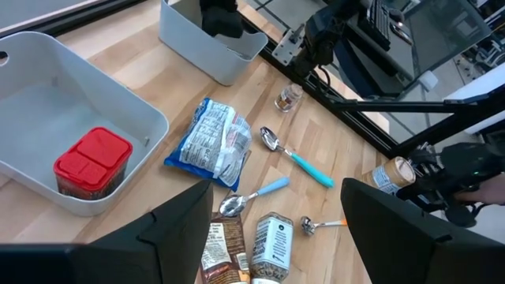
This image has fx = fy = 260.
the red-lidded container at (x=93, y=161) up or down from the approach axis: down
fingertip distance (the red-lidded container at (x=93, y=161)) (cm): 22.2
